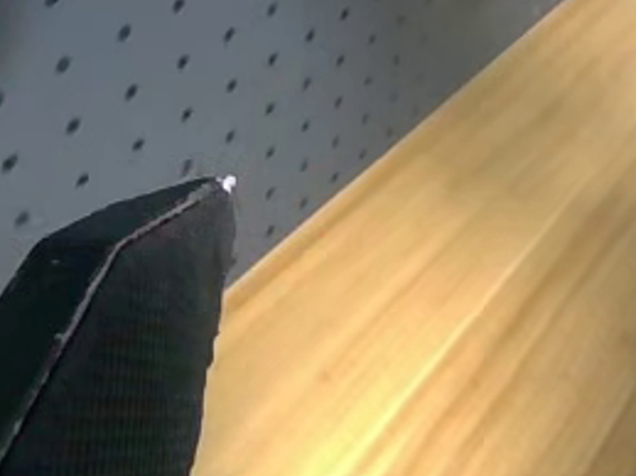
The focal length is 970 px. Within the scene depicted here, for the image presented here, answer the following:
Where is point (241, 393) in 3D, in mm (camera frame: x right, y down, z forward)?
(-30, 63, 416)

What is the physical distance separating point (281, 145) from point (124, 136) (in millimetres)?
99

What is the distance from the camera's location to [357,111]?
1.554ft

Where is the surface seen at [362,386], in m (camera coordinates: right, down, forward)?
(0.020, 0.062, 0.420)

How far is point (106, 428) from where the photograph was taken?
0.08m

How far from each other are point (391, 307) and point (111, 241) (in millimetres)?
372

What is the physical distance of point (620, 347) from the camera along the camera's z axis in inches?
17.27

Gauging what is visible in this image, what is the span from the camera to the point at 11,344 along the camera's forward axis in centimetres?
7.3

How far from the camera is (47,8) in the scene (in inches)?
11.41

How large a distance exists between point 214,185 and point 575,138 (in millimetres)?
467

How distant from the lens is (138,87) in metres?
0.34

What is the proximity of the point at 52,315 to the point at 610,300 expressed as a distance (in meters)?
0.41

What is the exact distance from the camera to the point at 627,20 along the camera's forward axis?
2.080 ft

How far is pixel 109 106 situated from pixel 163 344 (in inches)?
10.15

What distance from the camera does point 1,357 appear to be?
7.2 cm

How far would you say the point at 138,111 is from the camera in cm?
34.7

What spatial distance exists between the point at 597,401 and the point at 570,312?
4.9 cm

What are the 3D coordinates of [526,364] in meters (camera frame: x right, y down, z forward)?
(0.093, 0.056, 0.430)
